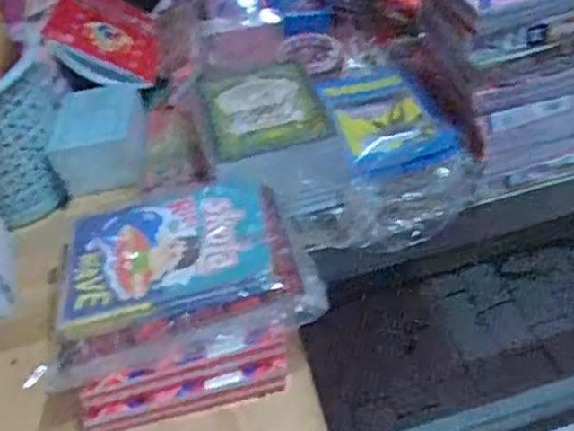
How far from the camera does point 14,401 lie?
79.6 cm

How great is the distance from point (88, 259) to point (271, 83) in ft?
1.094

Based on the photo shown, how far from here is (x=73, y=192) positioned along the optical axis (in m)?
0.982

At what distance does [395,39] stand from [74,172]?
50.7 centimetres

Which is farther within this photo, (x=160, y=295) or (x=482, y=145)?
(x=482, y=145)

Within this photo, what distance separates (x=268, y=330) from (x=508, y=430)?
0.914 m

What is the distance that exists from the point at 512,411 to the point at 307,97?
0.859m

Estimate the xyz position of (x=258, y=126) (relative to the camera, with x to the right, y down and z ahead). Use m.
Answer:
(-0.034, -0.111, 0.855)

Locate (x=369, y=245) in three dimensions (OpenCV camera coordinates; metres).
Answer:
(0.105, 0.038, 0.863)

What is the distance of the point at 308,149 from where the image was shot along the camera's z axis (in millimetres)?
814

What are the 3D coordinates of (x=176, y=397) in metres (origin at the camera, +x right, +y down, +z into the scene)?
(-0.113, 0.187, 0.718)

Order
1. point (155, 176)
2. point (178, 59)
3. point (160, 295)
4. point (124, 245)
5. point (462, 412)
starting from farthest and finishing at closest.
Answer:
point (462, 412) → point (178, 59) → point (155, 176) → point (124, 245) → point (160, 295)

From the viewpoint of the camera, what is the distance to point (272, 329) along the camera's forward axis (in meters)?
0.695

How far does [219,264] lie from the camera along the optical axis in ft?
2.324

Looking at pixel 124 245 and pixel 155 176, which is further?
pixel 155 176

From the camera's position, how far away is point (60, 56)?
1070 mm

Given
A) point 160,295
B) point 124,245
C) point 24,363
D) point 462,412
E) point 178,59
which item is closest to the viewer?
point 160,295

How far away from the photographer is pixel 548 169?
893mm

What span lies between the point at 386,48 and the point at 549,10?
12.01 inches

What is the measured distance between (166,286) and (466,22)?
457 millimetres

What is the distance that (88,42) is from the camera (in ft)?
3.591

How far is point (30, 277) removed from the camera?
93.5cm
